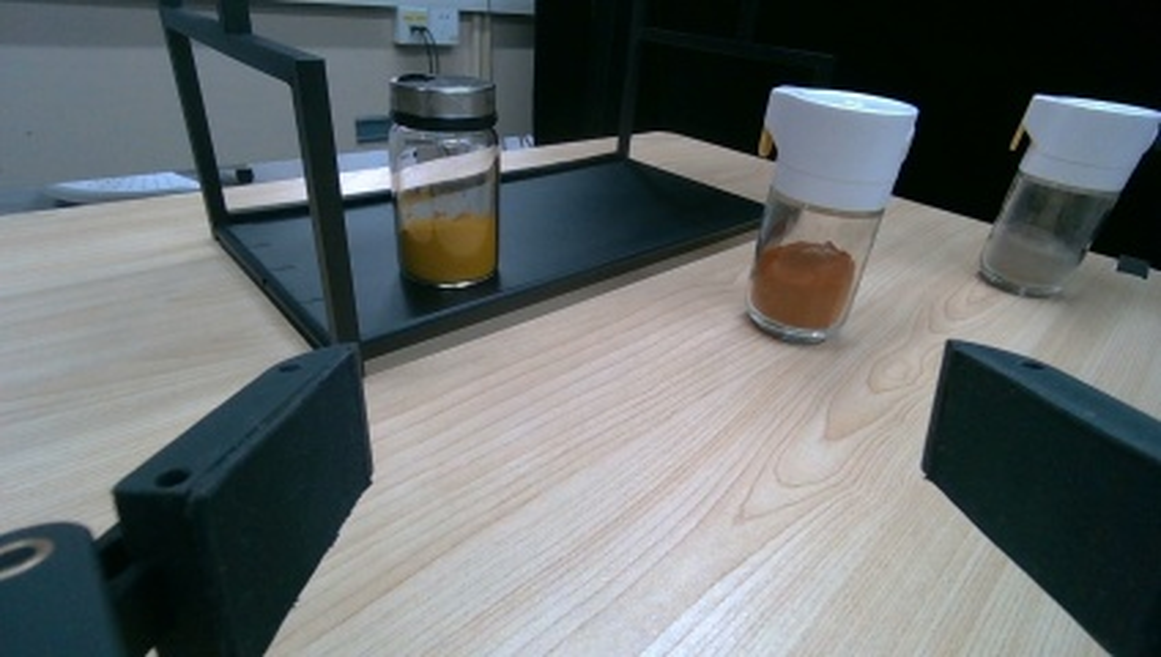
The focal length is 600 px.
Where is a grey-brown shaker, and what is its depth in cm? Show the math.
Location: (1061, 192)
Edge pixels: (1019, 295), (1099, 103)
Span in the image = sqrt((1099 - 1019)**2 + (295 - 103)**2) = 208 px
Physical span ~ 14.7 cm
Depth = focal length * physical span / span in the image = 600 * 14.7 / 208 = 42.4 cm
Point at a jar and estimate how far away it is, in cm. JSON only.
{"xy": [444, 179], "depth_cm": 35.3}
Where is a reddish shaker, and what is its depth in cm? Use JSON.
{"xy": [822, 212], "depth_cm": 34.1}
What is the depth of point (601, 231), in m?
0.495
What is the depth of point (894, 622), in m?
0.216
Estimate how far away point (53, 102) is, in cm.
118.4
